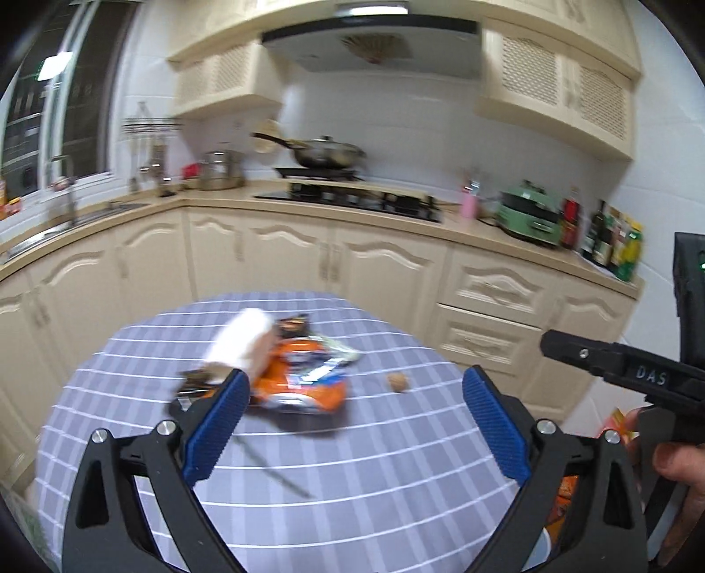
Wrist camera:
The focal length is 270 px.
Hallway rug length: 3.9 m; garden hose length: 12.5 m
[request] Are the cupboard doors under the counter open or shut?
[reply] The cupboard doors under the counter are shut.
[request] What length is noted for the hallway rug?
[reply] 3.9 m
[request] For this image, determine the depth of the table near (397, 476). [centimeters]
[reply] About 20.2 cm.
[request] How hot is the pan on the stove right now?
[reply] The photo can't show the pan's temperature, so I can't tell.
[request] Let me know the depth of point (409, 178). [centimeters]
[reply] It's 128.2 cm away.
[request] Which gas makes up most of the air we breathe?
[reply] Nitrogen
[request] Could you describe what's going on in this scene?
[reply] A gripper with blue pads reaches toward a round table with a checked cover, where an orange packet, a white item and a few other small things lie. Behind it is a kitchen with cream cabinets, a stove with a pan on it, and bottles along the counter. A hand is partly visible at the right edge.
